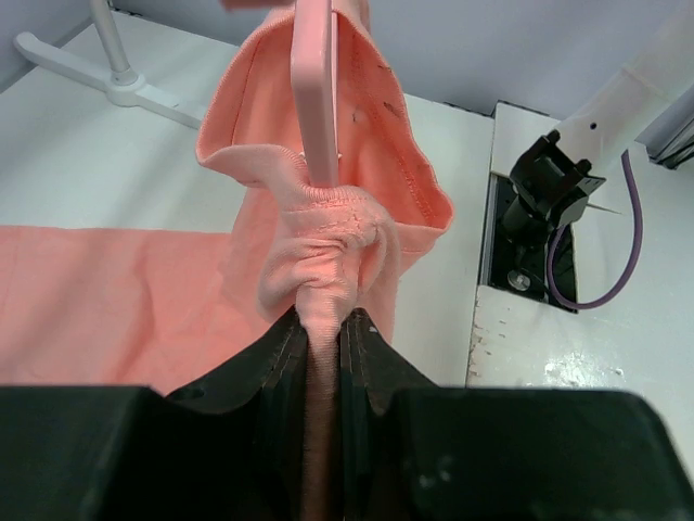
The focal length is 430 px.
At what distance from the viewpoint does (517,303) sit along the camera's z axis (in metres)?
0.510

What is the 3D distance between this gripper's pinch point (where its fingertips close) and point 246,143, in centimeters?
7.9

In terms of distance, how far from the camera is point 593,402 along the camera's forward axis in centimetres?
3.3

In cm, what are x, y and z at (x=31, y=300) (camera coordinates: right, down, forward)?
(-31.8, 3.4, 42.8)

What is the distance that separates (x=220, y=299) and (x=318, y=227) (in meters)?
0.370

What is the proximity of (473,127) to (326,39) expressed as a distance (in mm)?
670

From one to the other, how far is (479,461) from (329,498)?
0.079m

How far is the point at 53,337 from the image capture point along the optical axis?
413 mm

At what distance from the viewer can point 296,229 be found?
0.120 meters

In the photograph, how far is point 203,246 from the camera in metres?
0.495

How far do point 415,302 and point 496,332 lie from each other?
97 mm

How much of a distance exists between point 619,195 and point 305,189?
688 millimetres

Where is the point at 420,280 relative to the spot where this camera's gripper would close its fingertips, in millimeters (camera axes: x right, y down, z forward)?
(98, -1, 361)

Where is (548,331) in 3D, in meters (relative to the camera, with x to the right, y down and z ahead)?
(0.240, 0.075, 0.493)

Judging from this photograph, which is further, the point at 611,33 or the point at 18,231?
the point at 611,33

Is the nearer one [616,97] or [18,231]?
[616,97]

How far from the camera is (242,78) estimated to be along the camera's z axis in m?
0.163

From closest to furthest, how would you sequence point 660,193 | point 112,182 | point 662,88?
point 662,88, point 112,182, point 660,193

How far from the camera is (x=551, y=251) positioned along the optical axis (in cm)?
54.5

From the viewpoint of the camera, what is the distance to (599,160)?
418 millimetres

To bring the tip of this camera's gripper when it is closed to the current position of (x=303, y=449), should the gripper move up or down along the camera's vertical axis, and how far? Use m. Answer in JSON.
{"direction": "down", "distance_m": 0.028}

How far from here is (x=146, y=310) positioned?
44.3 centimetres

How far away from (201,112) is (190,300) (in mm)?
289

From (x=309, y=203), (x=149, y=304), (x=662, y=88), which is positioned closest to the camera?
(x=309, y=203)

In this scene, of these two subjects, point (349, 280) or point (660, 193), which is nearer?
point (349, 280)

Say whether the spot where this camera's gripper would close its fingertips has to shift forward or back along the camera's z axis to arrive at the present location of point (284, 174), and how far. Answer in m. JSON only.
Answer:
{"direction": "back", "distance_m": 0.027}

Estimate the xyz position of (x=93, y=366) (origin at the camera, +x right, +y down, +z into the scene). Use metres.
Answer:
(-0.240, 0.096, 0.405)
